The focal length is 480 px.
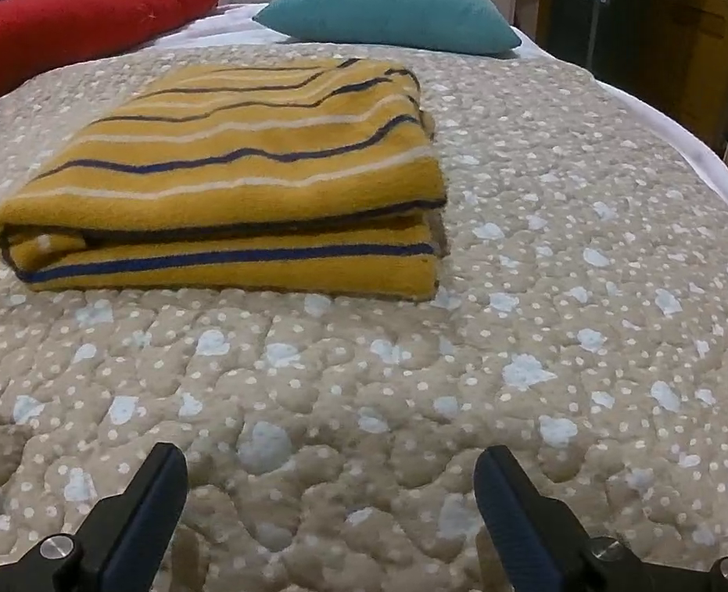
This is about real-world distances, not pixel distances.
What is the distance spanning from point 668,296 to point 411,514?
17.3cm

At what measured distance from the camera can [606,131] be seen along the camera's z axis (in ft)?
1.317

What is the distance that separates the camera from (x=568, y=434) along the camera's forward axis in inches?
5.68

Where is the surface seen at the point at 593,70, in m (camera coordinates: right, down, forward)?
(1.508, -1.477, 2.655)

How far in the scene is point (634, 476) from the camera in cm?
13.1

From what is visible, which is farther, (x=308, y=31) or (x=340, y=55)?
(x=308, y=31)

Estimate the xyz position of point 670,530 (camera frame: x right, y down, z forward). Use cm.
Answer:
(9.8, 7.1, 11.6)

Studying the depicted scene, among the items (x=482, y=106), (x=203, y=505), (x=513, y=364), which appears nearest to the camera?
(x=203, y=505)

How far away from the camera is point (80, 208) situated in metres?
0.177

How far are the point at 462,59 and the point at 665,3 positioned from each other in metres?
2.695

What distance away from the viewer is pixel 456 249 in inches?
8.96

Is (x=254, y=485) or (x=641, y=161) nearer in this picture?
(x=254, y=485)

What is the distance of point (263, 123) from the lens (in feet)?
0.709

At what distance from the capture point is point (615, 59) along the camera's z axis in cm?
258.6

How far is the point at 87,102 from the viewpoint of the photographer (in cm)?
45.4

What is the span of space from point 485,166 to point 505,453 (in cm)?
24.0

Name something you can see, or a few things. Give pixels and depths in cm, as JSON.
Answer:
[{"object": "quilted bedspread", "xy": [535, 331], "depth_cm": 18.3}, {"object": "mustard striped garment", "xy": [230, 191], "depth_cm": 18.4}]

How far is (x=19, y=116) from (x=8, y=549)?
0.536 meters
